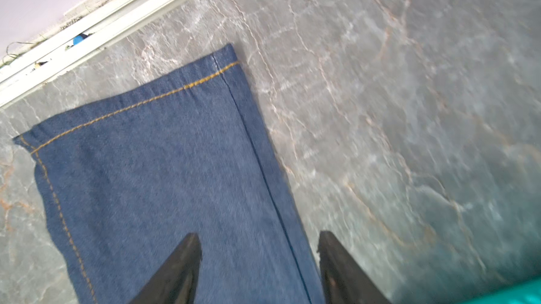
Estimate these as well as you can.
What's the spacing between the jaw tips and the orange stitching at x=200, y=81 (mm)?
Approximately 104 mm.
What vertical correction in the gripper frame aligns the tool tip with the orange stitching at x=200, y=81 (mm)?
51 mm up.
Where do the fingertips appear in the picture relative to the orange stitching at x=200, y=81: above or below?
Below.
